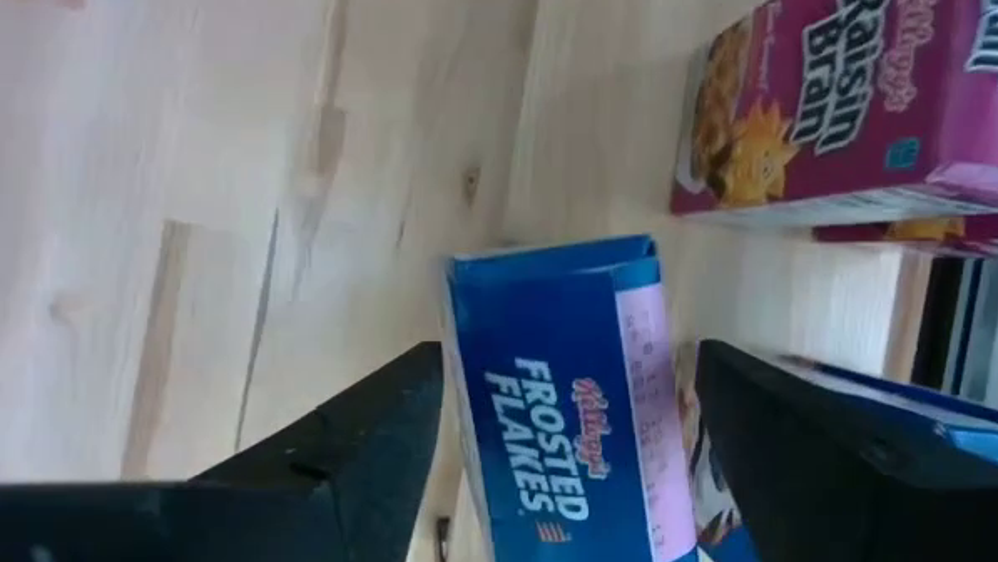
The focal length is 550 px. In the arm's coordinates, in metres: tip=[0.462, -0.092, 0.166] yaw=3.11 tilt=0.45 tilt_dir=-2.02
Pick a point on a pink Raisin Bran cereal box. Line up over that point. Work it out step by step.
Pink Raisin Bran cereal box: pixel (878, 97)
Spot straight below the gripper: (583, 368)
Error right in the image ≈ 0.081 m
Error up in the image ≈ 0.066 m
Image right, in the arm's axes = (cos(yaw), sin(yaw)) = (cos(3.11), sin(3.11)) = (-1.000, 0.032)
Image up, in the arm's axes = (-sin(yaw), cos(yaw)) = (-0.032, -1.000)
Move = error right × image right + error up × image up = 0.081 × (-1.000, 0.032) + 0.066 × (-0.032, -1.000) = (-0.083, -0.063) m
New position = tip + move = (0.462, -0.092) + (-0.083, -0.063) = (0.379, -0.155) m
Distance to move = √((-0.083)² + (-0.063)²) = 0.104 m
Lined up before moving (within 0.02 m)? 0.104 ≥ 0.02, so no
